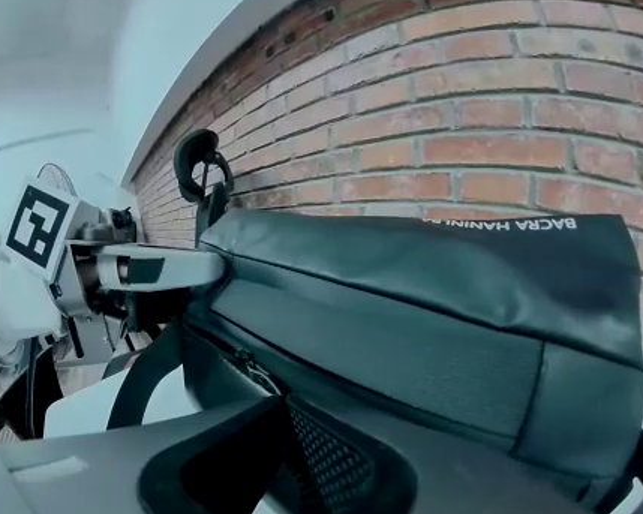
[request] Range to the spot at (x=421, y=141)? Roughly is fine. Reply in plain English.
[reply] The camera is 37 cm from the spot at (x=421, y=141).
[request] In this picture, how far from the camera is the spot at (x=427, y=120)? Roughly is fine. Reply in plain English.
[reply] About 36 cm.
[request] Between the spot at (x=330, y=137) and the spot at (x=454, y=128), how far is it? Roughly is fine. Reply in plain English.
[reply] Approximately 25 cm.
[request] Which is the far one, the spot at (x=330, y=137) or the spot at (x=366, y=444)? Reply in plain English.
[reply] Looks like the spot at (x=330, y=137).
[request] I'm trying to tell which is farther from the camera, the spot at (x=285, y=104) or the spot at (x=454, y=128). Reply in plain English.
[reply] The spot at (x=285, y=104).
